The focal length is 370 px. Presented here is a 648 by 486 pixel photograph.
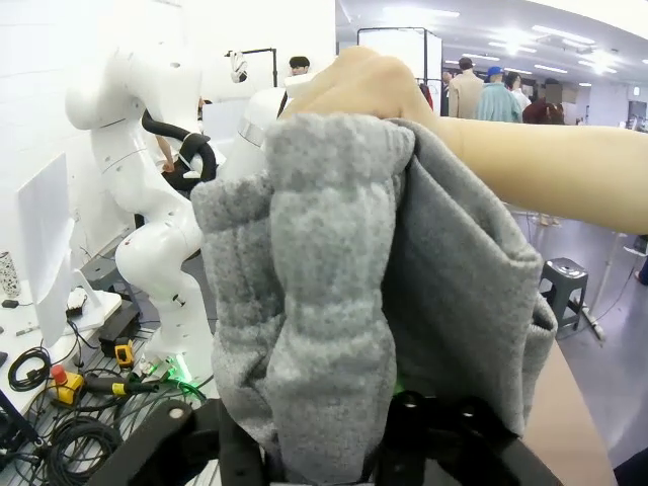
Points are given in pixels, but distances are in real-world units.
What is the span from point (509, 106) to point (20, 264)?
449.9 cm

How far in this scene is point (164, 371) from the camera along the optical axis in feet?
2.542

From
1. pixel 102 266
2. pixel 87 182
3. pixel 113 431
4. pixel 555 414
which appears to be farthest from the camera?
pixel 87 182

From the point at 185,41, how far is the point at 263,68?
201.4 cm

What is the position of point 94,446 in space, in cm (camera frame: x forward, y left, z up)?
(59.5, 48.8, -40.8)

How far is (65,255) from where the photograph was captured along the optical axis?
32.18 inches

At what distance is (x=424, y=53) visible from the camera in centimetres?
391.5

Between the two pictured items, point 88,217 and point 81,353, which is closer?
point 81,353

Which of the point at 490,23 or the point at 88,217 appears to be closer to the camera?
the point at 88,217

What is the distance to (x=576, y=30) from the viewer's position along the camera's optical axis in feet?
12.434

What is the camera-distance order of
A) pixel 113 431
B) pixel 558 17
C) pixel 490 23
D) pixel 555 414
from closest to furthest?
pixel 555 414 → pixel 113 431 → pixel 558 17 → pixel 490 23

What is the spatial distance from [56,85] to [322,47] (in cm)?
266.6

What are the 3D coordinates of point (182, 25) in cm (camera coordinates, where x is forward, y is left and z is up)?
(345.5, 163.9, 263.6)

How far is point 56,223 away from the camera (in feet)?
2.657

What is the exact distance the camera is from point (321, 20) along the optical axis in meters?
3.377

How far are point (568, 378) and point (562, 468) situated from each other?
0.737 ft

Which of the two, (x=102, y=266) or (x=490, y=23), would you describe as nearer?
(x=102, y=266)

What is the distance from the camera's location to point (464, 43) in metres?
5.033

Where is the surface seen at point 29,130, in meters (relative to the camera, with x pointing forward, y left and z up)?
(1.868, 2.064, 0.866)

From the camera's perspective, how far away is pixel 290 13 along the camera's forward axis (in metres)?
3.358

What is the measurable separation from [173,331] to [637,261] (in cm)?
411.5

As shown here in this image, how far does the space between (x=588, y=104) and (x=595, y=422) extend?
5968 millimetres

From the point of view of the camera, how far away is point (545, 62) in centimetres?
481.4
